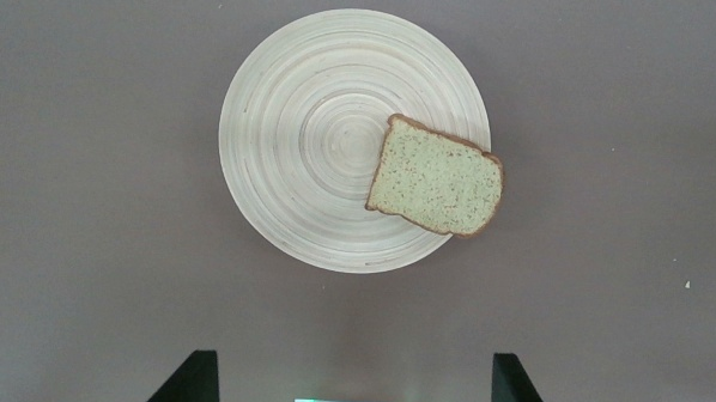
How far must the arm move sideways so the gripper is aligned with the slice (cm)? Positive means right.
6.4
Quick check: fingertips to the slice, along the approach axis, how far (cm)?
35.2
